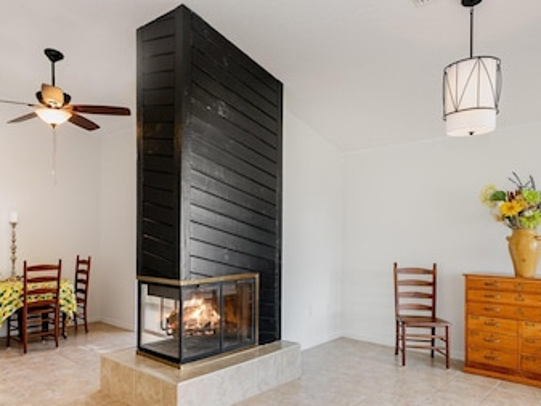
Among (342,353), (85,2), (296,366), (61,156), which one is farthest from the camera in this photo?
(61,156)

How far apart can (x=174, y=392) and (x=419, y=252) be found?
354 cm

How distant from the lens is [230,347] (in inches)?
135

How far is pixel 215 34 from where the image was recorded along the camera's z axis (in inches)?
135

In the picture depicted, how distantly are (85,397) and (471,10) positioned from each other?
13.0 ft

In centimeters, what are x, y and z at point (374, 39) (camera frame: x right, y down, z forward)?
(76, -124, 344)

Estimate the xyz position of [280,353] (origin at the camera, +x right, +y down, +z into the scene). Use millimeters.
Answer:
(66, 1370, 3670)

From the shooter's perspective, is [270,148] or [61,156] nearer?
[270,148]

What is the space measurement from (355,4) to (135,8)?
1.63m

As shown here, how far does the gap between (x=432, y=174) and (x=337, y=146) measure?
1.20m

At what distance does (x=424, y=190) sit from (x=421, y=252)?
743mm

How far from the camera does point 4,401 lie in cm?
290

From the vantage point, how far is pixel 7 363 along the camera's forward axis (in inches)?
150

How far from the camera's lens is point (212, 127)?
3.36m

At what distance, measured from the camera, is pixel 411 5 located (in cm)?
303

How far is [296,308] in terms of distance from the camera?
4.85 meters

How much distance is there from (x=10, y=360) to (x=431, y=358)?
4.56 meters

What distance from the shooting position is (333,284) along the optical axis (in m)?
5.52

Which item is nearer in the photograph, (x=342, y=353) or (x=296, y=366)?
(x=296, y=366)

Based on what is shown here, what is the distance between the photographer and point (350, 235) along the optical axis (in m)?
5.72

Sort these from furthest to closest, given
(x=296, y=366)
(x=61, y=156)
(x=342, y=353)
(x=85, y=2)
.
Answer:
(x=61, y=156)
(x=342, y=353)
(x=296, y=366)
(x=85, y=2)

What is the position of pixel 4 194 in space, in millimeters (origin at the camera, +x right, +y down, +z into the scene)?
(-3549, -105, 5064)

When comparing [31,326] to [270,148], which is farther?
[31,326]
